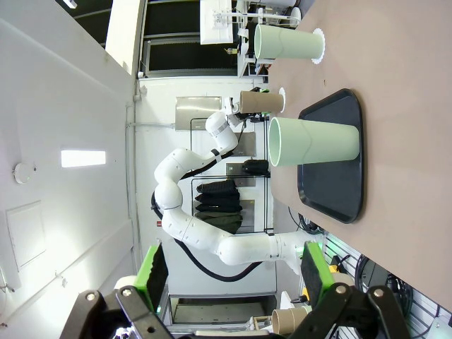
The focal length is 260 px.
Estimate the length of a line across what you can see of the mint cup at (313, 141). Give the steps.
Actual size ≈ 7.0 cm
Edges: (313, 121), (313, 162)
Size in the image = 162 - 121 = 41 px
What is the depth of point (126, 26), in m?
3.735
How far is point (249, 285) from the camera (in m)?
4.558
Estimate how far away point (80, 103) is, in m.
2.632
